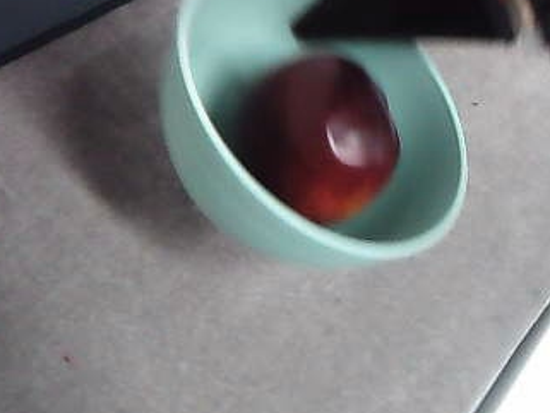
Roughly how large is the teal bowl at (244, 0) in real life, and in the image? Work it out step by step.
True size ≈ 12.3 cm
Edges: (178, 12), (434, 242)
Size in the image = √((434 − 178)² + (242 − 12)²) = 344 px
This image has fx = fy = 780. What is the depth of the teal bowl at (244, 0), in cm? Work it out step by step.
Depth = focal length × true size ÷ size in the image = 780 × 12.3 ÷ 344 = 27.9 cm
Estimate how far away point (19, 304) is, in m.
0.297
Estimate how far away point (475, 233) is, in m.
0.422
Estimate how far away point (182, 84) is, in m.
0.256
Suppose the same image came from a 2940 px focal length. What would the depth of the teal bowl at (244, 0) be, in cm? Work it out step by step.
Depth = focal length × true size ÷ size in the image = 2940 × 12.3 ÷ 344 = 105.1 cm
